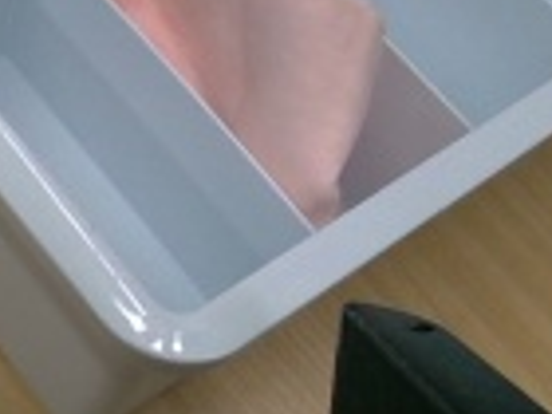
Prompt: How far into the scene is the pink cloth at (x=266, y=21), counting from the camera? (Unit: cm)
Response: 20.1 cm

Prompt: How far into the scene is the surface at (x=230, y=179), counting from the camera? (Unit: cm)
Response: 20.5 cm

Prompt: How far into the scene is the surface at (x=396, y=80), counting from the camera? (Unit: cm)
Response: 24.1 cm

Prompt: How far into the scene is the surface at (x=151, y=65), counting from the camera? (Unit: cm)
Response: 20.6 cm

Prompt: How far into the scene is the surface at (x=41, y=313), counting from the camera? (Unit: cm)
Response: 17.2 cm

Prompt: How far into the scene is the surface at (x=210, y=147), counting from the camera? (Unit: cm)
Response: 20.6 cm

